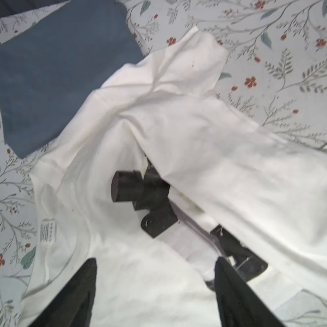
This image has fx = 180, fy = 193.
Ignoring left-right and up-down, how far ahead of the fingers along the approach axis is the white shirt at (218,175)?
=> 5.3 inches from the fingertips.
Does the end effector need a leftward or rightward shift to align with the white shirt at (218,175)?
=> Right!
